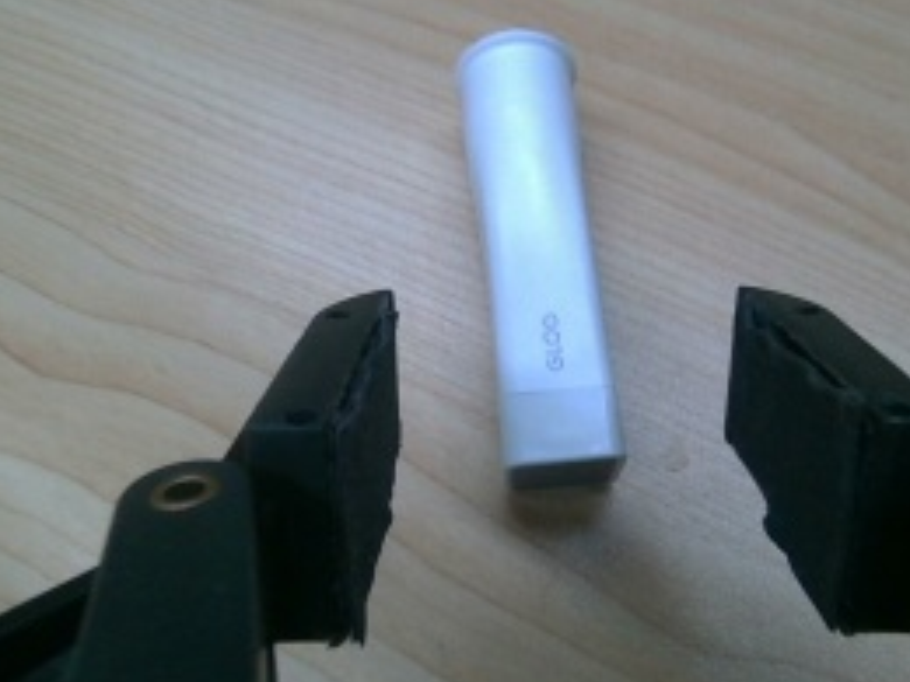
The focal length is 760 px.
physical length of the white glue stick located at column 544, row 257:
91 mm
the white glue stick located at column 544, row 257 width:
20 mm
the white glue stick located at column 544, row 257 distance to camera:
135 mm
